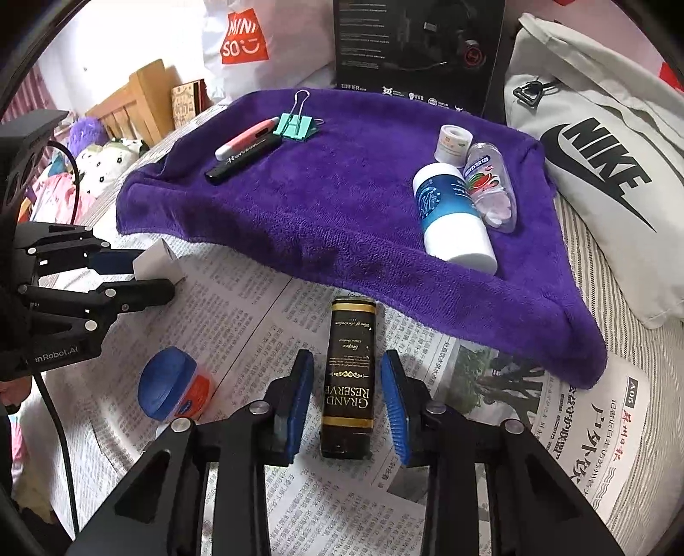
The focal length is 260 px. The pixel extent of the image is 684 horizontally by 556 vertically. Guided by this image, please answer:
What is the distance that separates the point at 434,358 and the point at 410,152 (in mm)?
182

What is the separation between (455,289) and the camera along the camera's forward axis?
0.109m

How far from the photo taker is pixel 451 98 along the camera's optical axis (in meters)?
0.244

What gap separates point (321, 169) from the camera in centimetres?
19.7

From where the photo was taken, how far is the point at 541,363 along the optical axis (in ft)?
0.368

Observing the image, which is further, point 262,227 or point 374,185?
point 374,185

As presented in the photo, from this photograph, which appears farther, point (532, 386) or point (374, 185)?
point (374, 185)

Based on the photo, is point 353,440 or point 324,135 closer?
point 353,440

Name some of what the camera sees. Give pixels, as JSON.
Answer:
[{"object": "black cable", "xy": [55, 416]}]

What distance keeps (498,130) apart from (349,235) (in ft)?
0.700

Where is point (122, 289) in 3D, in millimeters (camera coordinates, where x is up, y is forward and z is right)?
(1, 111, -130)

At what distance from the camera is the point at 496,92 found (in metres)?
0.210

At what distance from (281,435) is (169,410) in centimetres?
6.0

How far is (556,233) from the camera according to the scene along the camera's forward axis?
0.400 feet

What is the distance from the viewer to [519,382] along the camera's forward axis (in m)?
0.114

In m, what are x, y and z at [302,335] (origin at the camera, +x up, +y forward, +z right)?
(-0.023, 0.134, -0.024)

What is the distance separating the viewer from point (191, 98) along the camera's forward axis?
492 mm

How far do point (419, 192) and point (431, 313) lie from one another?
7.5cm
